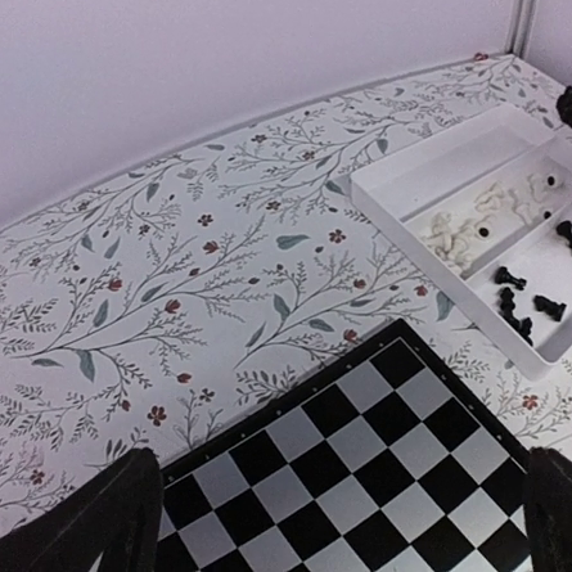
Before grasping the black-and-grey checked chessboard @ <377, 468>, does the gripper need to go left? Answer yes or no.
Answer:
no
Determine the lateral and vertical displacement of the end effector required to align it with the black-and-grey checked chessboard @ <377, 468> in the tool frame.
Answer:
right: 2.4 centimeters, down: 16.3 centimeters
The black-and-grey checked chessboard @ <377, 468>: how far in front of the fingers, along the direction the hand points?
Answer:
12.5 centimeters
